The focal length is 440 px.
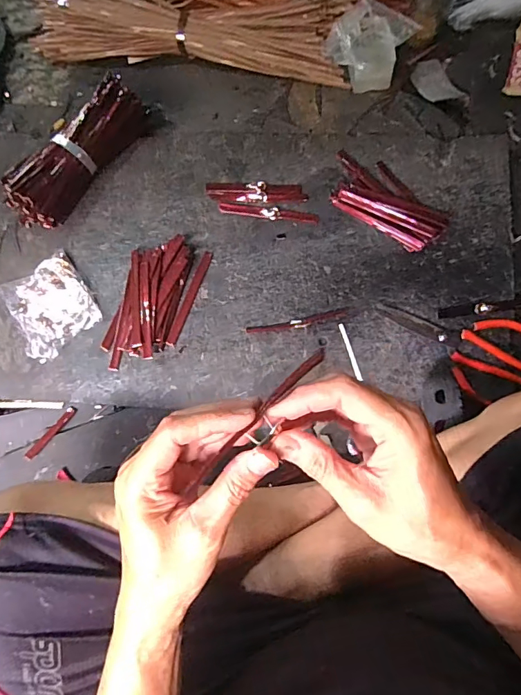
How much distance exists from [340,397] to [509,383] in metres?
0.422

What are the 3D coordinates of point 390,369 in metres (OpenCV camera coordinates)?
(0.172, 0.030, 0.594)

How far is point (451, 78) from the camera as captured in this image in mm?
725

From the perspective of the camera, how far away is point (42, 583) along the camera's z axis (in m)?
0.371

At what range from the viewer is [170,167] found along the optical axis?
0.676 meters

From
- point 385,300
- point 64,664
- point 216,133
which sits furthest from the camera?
point 216,133

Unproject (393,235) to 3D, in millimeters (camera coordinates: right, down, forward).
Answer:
(185, -157, 622)

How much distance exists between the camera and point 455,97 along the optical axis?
2.346 ft

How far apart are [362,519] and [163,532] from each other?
0.378 ft

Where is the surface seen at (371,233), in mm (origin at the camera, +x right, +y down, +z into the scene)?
(157, -161, 632)

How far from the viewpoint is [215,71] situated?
77.9cm

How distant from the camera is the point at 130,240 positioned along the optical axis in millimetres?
655

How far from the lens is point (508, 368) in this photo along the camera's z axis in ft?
1.944

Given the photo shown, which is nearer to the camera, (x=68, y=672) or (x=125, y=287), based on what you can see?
(x=68, y=672)

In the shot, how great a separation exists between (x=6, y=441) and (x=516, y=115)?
0.878 metres

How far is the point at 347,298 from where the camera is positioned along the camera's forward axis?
614 millimetres

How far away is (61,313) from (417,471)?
546 mm

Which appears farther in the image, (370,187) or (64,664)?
(370,187)

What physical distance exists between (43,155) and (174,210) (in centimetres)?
19.6

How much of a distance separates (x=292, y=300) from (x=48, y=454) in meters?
0.392

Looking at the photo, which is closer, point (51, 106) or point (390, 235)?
point (390, 235)

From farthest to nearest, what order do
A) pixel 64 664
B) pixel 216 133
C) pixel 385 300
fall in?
pixel 216 133 > pixel 385 300 > pixel 64 664

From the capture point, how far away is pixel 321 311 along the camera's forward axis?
0.614 meters
